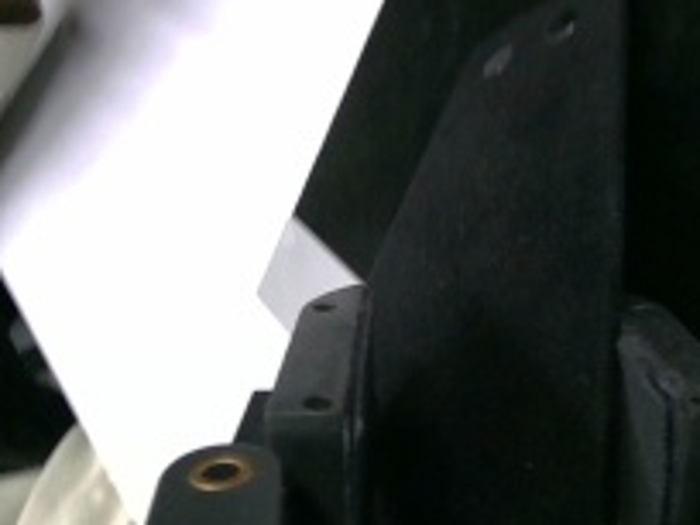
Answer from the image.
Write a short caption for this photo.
A close view from a gripper shows its black jaws around a flat black piece, with a bright white surface beside it.

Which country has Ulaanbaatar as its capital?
Mongolia

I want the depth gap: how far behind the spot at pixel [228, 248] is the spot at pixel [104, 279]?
by 1.6 in

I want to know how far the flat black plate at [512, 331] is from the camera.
Roughly 3.9 in from the viewpoint.

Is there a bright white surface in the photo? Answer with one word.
Yes

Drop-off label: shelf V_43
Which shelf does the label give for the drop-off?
The label gives shelf V_43.

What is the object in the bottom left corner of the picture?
It is a pale, rounded, slightly see-through-looking object, only partly in view.

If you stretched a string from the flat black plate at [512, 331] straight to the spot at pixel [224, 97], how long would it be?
Approximately 7.7 in.

